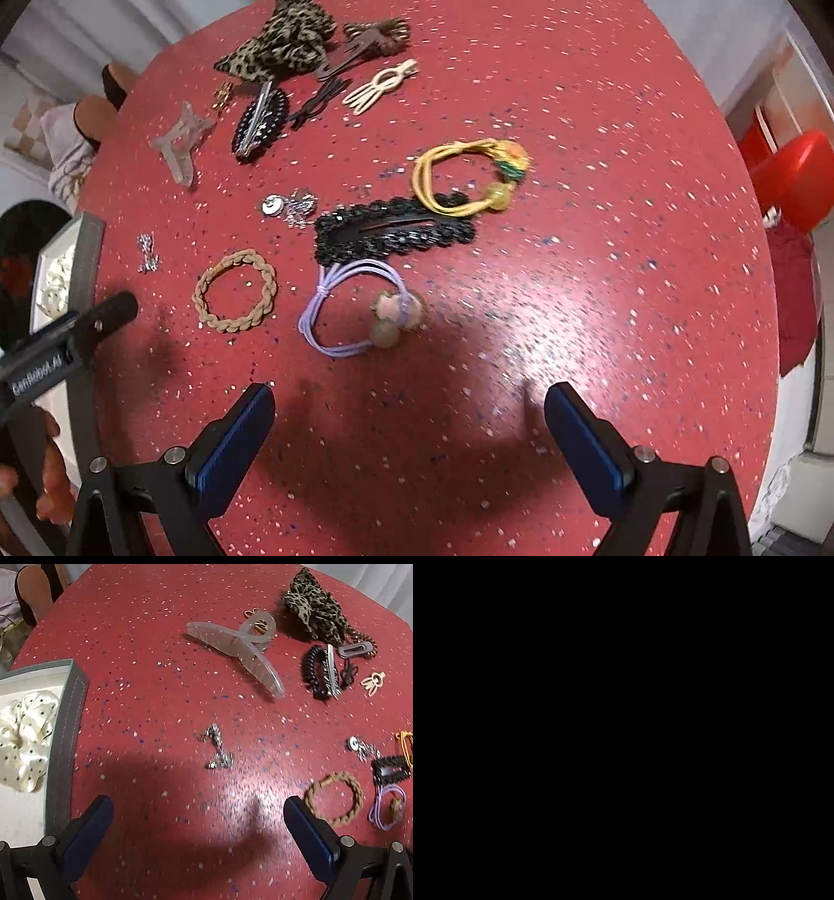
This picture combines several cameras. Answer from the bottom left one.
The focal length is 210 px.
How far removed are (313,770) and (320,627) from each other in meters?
0.15

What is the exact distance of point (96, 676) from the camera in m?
0.17

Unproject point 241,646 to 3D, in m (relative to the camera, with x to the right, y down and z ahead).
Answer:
(0.029, -0.071, 0.160)

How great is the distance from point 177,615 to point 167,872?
0.24 metres

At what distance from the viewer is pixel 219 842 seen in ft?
0.43

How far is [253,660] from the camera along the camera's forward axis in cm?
15.6

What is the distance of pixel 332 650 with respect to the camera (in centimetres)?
16.9

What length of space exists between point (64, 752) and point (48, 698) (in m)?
0.05

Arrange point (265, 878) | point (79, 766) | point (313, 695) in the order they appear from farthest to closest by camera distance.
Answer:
1. point (313, 695)
2. point (79, 766)
3. point (265, 878)

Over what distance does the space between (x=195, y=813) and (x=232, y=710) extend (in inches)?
3.30

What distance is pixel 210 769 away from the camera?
149mm

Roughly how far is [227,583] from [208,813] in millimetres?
277

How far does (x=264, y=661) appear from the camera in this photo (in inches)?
5.85

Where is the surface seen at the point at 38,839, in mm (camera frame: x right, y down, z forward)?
(-145, 93, 115)

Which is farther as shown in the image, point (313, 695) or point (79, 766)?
point (313, 695)

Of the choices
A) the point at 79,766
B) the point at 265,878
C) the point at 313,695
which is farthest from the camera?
the point at 313,695

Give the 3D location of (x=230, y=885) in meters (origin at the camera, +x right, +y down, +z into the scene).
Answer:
(0.019, 0.113, 0.120)

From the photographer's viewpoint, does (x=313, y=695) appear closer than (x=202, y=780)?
No

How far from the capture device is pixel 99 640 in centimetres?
18.7

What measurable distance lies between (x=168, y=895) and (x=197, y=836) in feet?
0.18

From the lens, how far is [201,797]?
0.14 m

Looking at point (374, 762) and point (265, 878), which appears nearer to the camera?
point (265, 878)

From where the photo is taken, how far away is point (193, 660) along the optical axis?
0.18 m
